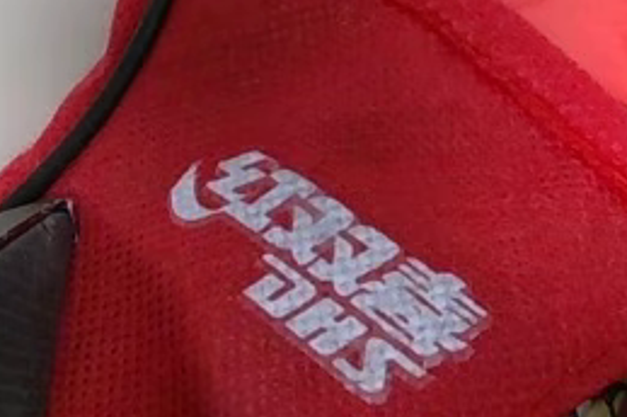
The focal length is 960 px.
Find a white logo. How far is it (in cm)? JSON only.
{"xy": [381, 316], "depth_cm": 9.3}
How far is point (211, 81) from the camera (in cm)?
11.0
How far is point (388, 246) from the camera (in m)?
0.10
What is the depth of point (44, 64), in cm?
12.8
